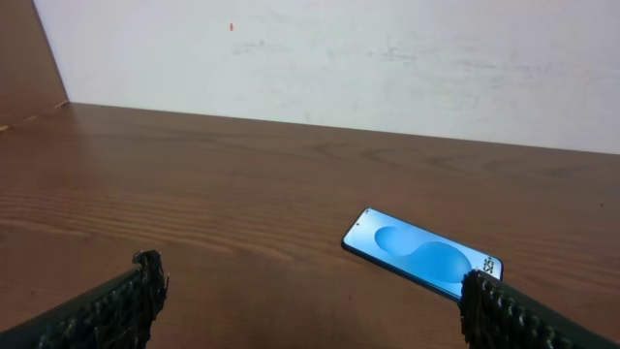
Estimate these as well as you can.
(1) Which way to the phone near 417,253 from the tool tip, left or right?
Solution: Hmm, right.
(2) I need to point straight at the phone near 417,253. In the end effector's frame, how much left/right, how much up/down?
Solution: Shift 11.0 cm to the right and 14.7 cm down.
